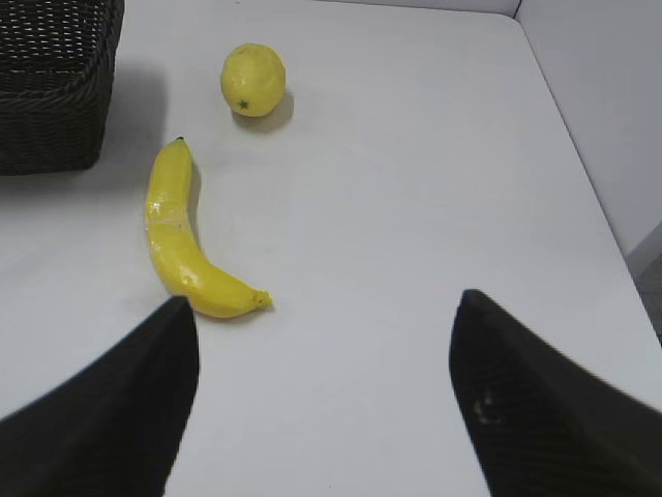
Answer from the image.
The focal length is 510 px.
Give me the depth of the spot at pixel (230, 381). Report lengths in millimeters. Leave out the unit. 350
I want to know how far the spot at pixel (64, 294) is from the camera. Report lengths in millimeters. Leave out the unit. 385
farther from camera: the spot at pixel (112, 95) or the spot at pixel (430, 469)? spot at pixel (112, 95)
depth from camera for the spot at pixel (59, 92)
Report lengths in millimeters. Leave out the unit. 369
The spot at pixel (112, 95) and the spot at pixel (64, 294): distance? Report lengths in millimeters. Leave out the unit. 228
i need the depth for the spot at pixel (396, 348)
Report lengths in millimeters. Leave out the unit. 370
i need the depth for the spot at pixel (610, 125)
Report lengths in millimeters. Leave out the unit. 468
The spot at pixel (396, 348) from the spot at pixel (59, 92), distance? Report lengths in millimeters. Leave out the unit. 305
